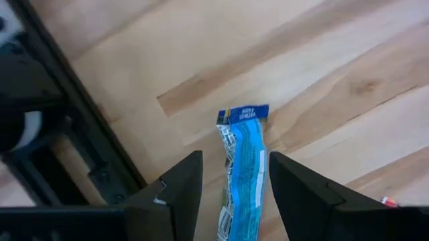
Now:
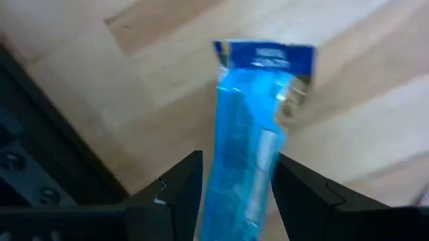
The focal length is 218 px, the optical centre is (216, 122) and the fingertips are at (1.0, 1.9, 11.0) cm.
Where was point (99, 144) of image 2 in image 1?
[145, 169]
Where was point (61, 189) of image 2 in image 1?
[127, 196]
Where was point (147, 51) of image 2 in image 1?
[178, 113]
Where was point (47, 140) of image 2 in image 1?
[121, 165]
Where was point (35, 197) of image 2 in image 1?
[110, 199]
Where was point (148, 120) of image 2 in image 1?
[178, 153]
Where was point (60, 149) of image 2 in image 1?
[127, 171]
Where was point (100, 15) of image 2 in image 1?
[154, 94]
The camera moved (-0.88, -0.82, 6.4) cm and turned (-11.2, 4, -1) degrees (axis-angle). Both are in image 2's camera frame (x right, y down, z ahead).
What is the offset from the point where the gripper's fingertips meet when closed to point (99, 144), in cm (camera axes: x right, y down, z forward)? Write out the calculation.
Match in image 1: (145, 169)
Lens distortion: small
Without the rotation = (145, 169) rotated by (11.2, -4, 1) degrees = (129, 125)
Parallax in x = 129 - 99 = 30 px
Pixels from centre = 129 - 216 = -87 px
Depth = (focal length * move right - pixels from centre * move ahead) / parallax = (218 * (-0.88) - (-87) * 6.4) / 30 = (-191.84 - (-556.8)) / 30 = 364.96 / 30 = 12.2 cm
Right of the camera = (x - centre x) * depth / focal length = (99 - 216) * 12.2 / 218 = -6.5 cm
Down from the camera = (y - centre y) * depth / focal length = (144 - 122) * 12.2 / 218 = 1.2 cm
Offset = (right, down, depth) - fingertips = (-6.5, 1.2, 12.2) - (1.0, 1.9, 11.0) = (-7.5, -0.7, 1.2) cm
Between the fingers? no
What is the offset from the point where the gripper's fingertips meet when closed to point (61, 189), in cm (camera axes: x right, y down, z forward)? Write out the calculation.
Match in image 1: (127, 196)
Lens distortion: small
Without the rotation = (127, 196) rotated by (11.2, -4, 1) degrees = (112, 151)
Parallax in x = 112 - 61 = 51 px
Pixels from centre = 112 - 216 = -104 px
Depth = (focal length * move right - pixels from centre * move ahead) / parallax = (218 * (-0.88) - (-104) * 6.4) / 51 = (-191.84 - (-665.6)) / 51 = 473.76 / 51 = 9.3 cm
Right of the camera = (x - centre x) * depth / focal length = (61 - 216) * 9.3 / 218 = -6.6 cm
Down from the camera = (y - centre y) * depth / focal length = (189 - 122) * 9.3 / 218 = 2.9 cm
Offset = (right, down, depth) - fingertips = (-6.6, 2.9, 9.3) - (1.0, 1.9, 11.0) = (-7.6, 1.0, -1.7) cm
Between the fingers? no
